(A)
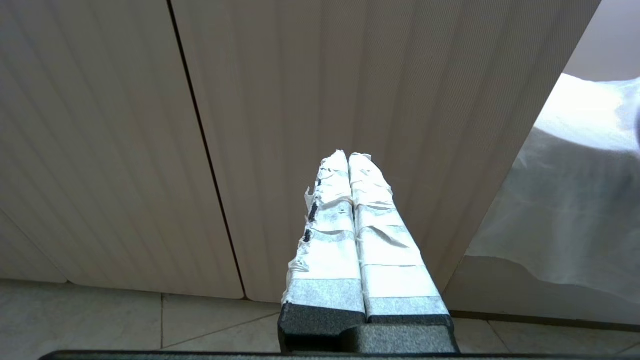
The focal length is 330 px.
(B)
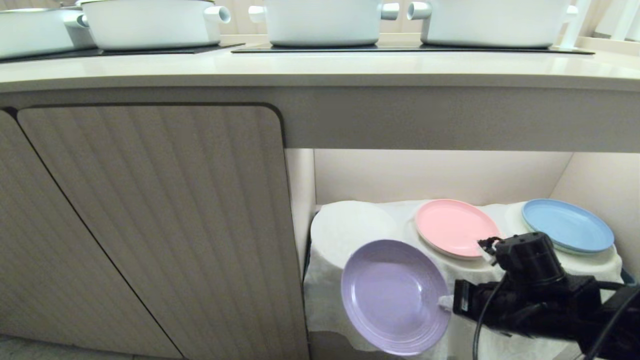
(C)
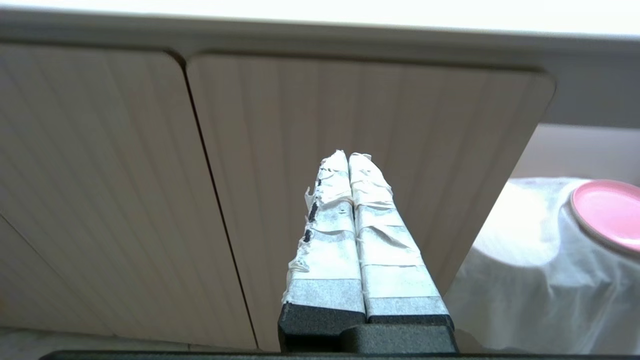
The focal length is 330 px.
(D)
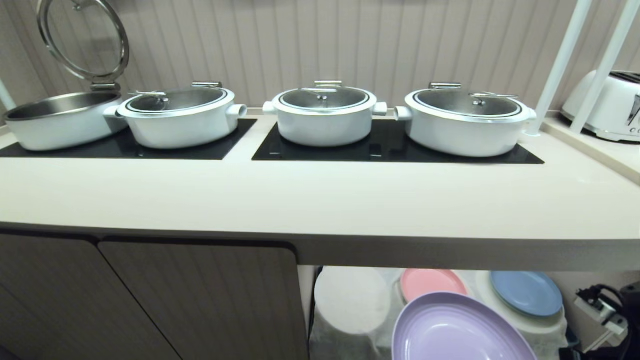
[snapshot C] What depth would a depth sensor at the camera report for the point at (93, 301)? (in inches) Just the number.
29.5
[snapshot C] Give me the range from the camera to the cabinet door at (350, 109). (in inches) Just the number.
14.7
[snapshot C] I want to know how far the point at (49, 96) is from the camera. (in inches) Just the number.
15.1
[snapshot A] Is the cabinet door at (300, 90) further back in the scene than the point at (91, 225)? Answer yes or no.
no
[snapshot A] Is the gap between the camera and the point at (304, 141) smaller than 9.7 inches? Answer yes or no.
no
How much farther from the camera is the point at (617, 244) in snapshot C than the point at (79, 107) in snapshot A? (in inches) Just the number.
9.2
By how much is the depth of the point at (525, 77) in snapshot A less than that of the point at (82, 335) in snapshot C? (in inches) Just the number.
23.2
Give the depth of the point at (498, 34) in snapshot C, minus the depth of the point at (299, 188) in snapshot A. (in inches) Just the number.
-6.3
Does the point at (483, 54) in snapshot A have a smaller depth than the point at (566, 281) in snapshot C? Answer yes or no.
yes
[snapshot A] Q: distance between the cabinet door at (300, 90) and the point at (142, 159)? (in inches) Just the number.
9.8
